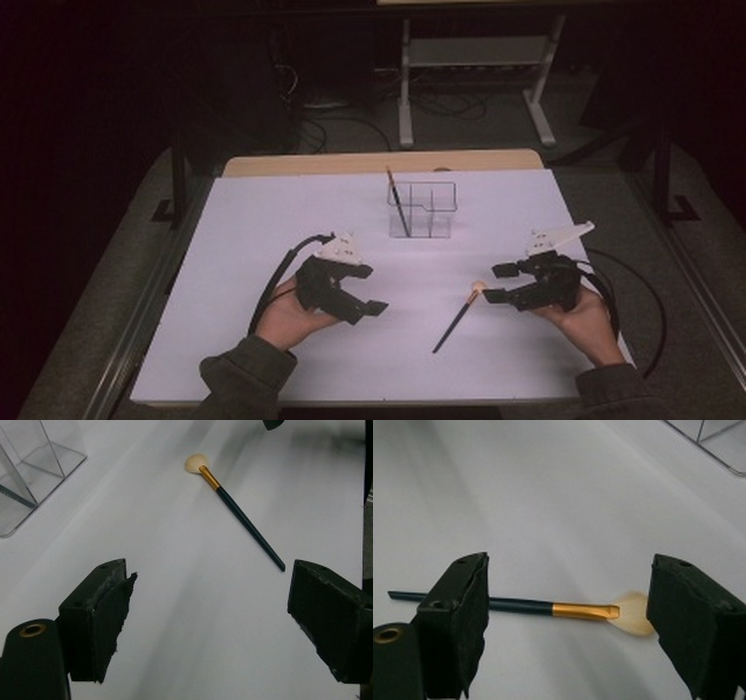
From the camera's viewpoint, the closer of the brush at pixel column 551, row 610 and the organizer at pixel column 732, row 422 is the brush.
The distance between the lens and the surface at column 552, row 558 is 8 inches.
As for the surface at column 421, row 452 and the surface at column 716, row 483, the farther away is the surface at column 421, row 452.
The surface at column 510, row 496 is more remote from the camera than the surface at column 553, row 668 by 3 inches.
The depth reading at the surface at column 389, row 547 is 9 inches.
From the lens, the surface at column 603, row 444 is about 10 inches away.
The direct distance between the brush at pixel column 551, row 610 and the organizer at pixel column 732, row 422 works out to 7 inches.
